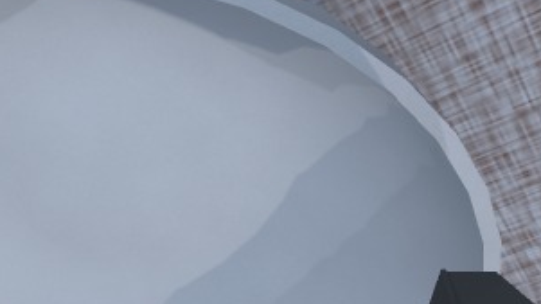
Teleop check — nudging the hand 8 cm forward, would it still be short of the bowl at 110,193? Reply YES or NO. NO
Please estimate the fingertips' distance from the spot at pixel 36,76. about 6.5 cm
